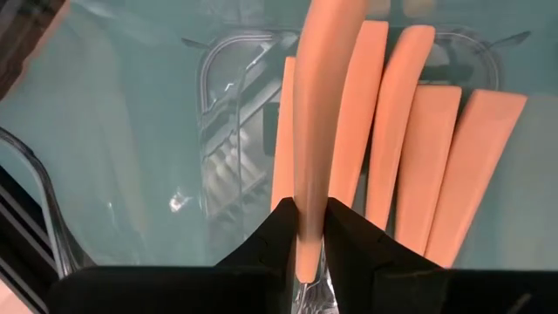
What's the z-distance of the surface at (427,106) from the camera? Answer in cm. Answer in JSON.
=> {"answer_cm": 11.6}
Distance of the surface at (248,121) from the lens? Answer in cm. Answer in JSON.
=> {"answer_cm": 15.1}
The surface at (143,170) or the surface at (289,120), farther from camera? Answer in JSON.
=> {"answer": "surface at (143,170)"}
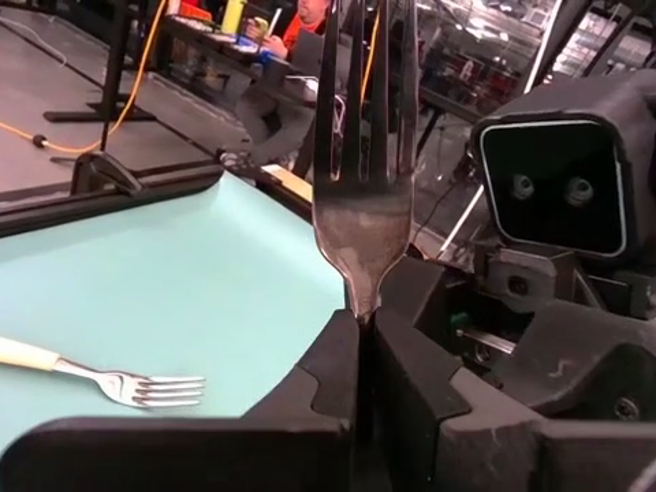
What's the z-distance of the surface at (515,353) from the camera? Answer in cm. Answer in JSON.
=> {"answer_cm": 11.4}
Distance of the surface at (3,353) from the lens? Answer in cm. Answer in JSON.
=> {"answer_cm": 25.8}
The surface at (62,185) or the surface at (643,417), farther from camera? Answer in JSON.
=> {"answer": "surface at (62,185)"}
